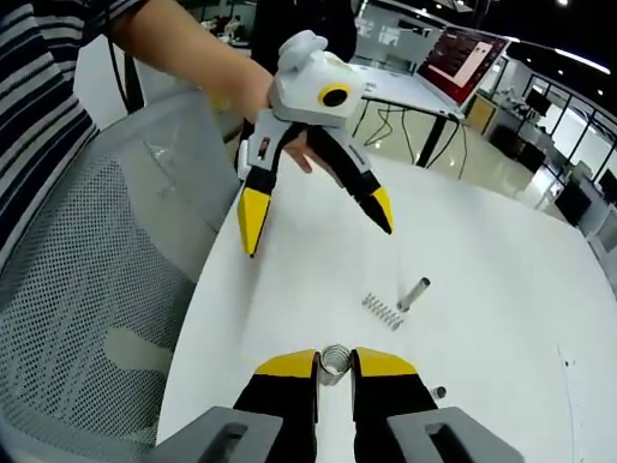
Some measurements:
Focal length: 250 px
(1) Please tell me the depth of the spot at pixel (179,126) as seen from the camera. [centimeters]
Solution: 27.3cm.
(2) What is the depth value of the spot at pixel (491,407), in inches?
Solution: 7.4in.
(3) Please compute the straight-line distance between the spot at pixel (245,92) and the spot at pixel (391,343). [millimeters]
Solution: 307mm.
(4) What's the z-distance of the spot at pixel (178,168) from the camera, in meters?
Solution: 0.282m.
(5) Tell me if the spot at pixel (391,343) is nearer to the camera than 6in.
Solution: No.
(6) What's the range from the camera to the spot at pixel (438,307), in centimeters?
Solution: 28.7cm.
